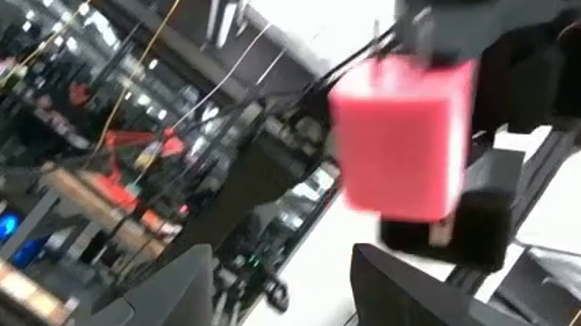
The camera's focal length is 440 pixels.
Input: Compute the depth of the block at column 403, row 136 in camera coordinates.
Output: I'd say 13.1 cm.
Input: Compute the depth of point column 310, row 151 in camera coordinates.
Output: I'd say 50.9 cm.
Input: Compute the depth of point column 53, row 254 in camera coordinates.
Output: I'd say 262.5 cm.
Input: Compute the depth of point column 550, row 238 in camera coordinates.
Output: I'd say 365.1 cm.
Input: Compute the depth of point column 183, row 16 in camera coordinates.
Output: I'd say 433.0 cm.
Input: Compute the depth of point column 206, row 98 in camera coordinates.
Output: I'd say 425.9 cm.
